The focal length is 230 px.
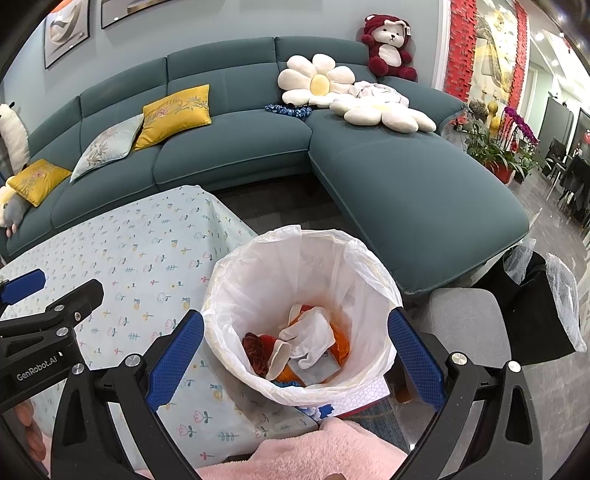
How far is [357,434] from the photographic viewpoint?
16.2 cm

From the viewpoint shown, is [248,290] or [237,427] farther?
[248,290]

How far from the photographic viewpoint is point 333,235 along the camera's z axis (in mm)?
350

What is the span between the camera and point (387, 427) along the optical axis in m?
0.46

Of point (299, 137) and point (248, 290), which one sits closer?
point (248, 290)

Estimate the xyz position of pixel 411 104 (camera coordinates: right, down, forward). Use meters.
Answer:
(0.702, -0.881, 1.068)

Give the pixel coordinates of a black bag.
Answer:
[535, 314]

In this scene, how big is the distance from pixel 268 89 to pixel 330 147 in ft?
2.45

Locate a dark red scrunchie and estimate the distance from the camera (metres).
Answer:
(256, 353), 0.378 metres

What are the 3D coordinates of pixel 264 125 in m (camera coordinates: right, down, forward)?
(-0.140, -0.538, 0.894)

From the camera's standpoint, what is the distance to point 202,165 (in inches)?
32.39

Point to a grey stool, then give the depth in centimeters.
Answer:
(467, 325), 43.1 centimeters

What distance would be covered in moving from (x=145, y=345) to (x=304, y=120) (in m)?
1.09

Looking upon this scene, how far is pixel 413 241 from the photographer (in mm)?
474

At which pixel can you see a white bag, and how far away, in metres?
(363, 275), 0.317 metres

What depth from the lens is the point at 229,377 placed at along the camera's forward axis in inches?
9.44

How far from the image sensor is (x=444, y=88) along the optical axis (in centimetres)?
108.6

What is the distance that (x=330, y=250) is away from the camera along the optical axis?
1.184 ft

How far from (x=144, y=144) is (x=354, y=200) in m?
1.00

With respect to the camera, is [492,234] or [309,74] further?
[309,74]

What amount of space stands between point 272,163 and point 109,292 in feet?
2.61
